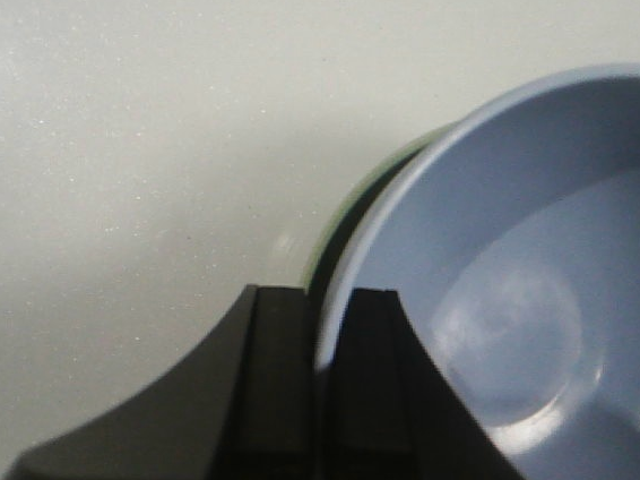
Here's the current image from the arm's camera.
Along the optical axis, the surface at [103, 56] is offset behind the surface at [467, 217] by 3.8 cm.
From the viewpoint of this photo, the surface at [3, 363] is 17.9 cm away.
Looking through the camera, the surface at [268, 204] is about 19.4 cm away.
The range from the camera to the surface at [573, 212] is 15.8 cm.
Looking at the surface at [541, 65] and the surface at [412, 359], the camera sits closer to the surface at [412, 359].
